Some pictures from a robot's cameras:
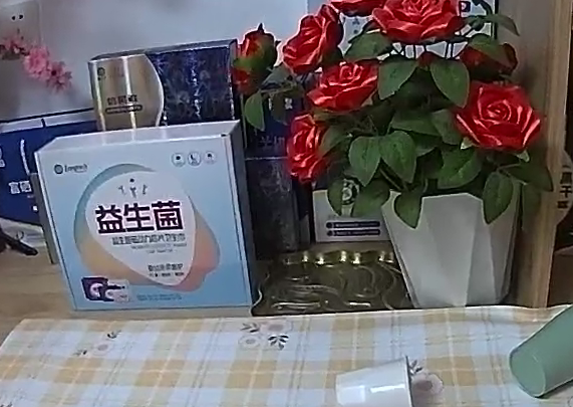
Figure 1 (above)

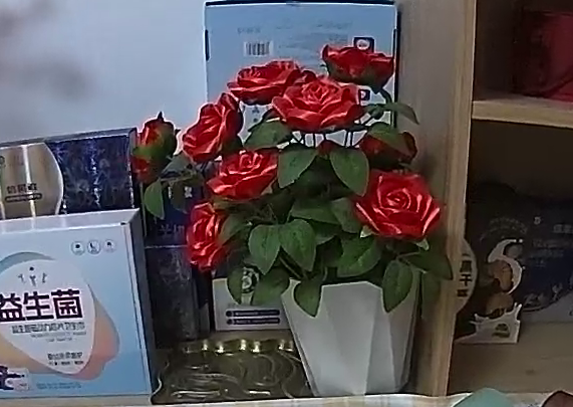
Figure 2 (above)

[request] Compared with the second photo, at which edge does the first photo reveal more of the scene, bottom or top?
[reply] bottom
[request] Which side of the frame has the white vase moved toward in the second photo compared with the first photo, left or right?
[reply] left
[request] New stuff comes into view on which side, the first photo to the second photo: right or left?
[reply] right
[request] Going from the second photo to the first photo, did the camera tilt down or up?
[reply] down
